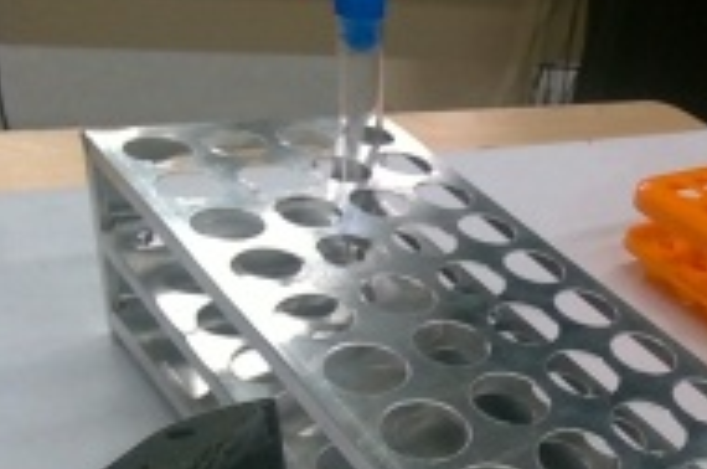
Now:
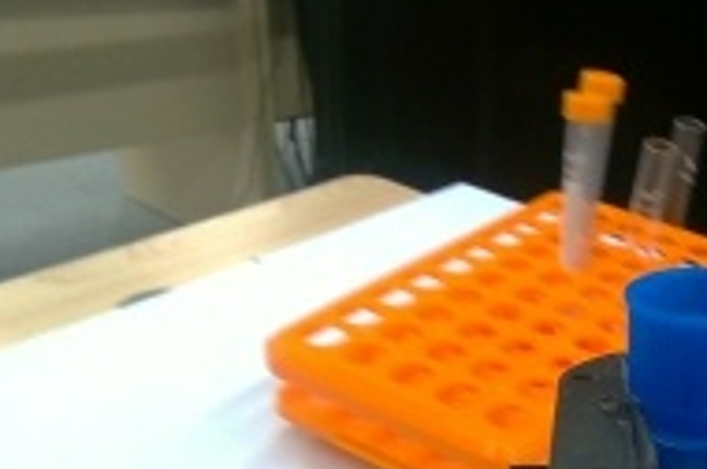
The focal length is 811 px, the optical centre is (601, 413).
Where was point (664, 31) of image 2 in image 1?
out of view
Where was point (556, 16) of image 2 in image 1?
out of view
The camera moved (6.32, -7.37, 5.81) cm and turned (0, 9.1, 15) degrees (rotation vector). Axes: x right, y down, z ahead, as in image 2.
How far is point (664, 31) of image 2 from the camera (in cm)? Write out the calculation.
Same point in image 1: out of view, so can't triangulate
Estimated depth ≈ 112.2 cm
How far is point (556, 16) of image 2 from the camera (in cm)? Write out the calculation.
Same point in image 1: out of view, so can't triangulate
Estimated depth ≈ 121.6 cm
